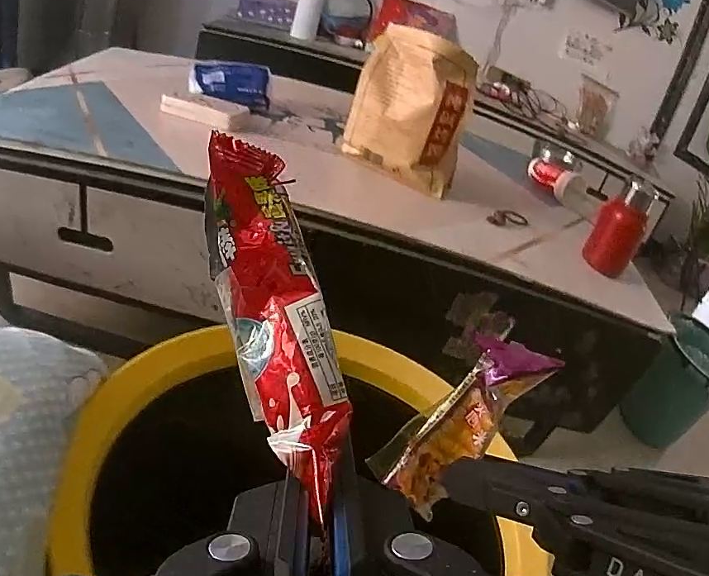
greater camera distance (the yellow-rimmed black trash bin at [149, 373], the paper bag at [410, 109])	The paper bag.
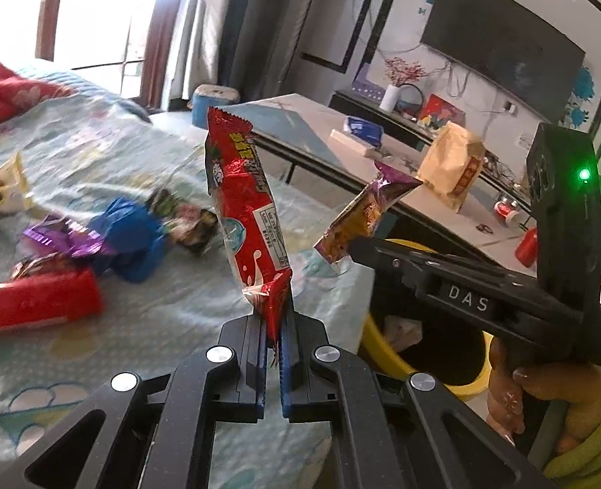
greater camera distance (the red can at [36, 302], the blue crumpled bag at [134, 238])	The blue crumpled bag.
